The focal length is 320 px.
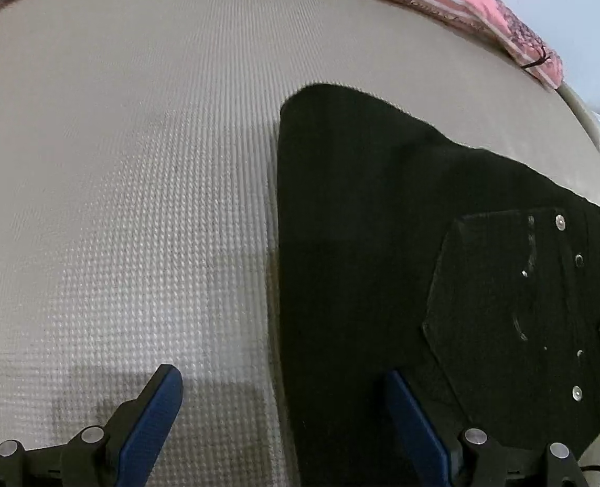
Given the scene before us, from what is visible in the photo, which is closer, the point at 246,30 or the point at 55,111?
the point at 55,111

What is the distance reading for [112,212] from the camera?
0.14 m

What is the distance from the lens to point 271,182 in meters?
0.17

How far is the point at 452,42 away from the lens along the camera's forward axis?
34.0 centimetres

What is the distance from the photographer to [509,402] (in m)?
0.12

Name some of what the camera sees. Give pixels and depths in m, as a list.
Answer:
- beige mattress (72, 191): 0.138 m
- black pants (376, 269): 0.133 m

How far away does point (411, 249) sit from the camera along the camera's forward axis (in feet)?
0.46

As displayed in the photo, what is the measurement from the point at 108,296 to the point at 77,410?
0.05 meters

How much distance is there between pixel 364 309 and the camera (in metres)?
0.13

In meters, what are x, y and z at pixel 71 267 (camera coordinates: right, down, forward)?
(-0.107, 0.008, 0.124)

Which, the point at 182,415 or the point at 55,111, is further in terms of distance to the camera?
the point at 55,111

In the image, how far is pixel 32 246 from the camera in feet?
0.40

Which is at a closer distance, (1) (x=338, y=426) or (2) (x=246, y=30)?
(1) (x=338, y=426)

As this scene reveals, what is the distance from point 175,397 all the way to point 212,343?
0.102ft

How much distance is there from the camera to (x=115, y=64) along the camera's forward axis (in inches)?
7.05

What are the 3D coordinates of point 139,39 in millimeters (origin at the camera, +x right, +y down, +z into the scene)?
(-121, -167, 195)

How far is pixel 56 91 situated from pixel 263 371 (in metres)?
0.23

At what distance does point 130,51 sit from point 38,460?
25.2 centimetres
